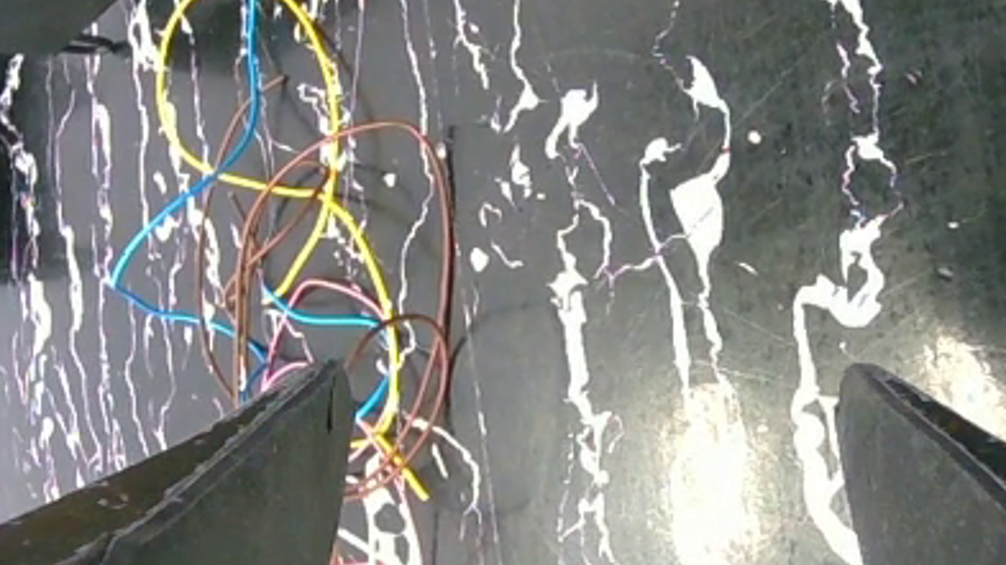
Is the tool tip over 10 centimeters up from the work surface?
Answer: no
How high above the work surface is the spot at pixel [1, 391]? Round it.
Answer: 0 centimeters
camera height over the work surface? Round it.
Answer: 19 centimeters
